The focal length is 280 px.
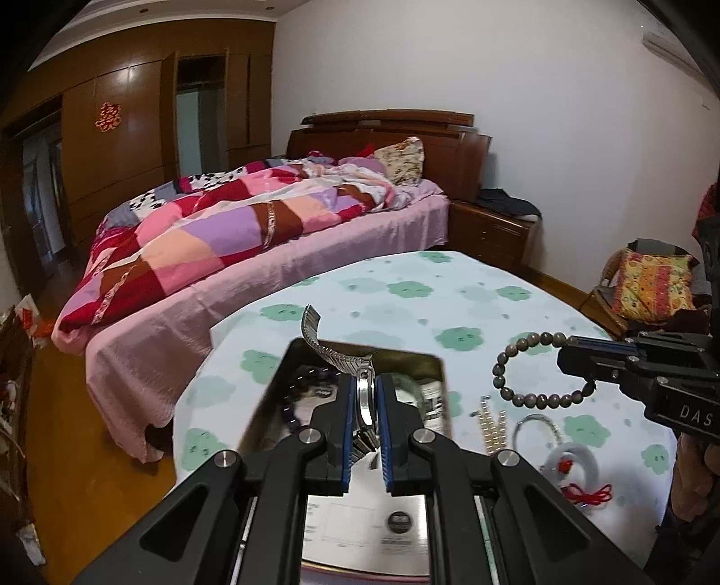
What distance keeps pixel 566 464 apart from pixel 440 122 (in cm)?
202.6

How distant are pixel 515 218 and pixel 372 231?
3.004 ft

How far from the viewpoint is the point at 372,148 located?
1.806 meters

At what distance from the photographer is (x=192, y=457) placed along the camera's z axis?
0.183 metres

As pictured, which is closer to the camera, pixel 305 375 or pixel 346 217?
pixel 305 375

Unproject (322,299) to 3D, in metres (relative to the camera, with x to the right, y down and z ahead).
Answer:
(-0.058, -0.015, 0.390)

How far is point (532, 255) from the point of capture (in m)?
1.667

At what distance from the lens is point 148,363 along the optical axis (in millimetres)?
589

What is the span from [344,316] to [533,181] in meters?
1.792

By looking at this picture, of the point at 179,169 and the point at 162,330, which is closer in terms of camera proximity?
the point at 162,330

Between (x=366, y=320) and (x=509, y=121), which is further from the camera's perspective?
(x=509, y=121)

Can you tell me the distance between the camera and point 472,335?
34.2cm

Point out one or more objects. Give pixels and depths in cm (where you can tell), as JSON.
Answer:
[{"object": "ring", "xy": [531, 396]}, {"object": "silver metal-band watch", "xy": [335, 356]}, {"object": "silver bangle", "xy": [538, 423]}, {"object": "open metal tin", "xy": [443, 387], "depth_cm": 22.9}, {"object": "bed", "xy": [252, 234], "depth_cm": 83.8}, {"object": "gold link chain", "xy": [493, 428]}]

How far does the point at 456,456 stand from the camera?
6.8 cm

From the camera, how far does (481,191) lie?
161.7cm

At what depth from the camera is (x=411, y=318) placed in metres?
0.367

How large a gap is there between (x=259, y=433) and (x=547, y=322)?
409mm

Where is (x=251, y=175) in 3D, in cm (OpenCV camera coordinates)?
(-53.1, -64.4, 113.3)
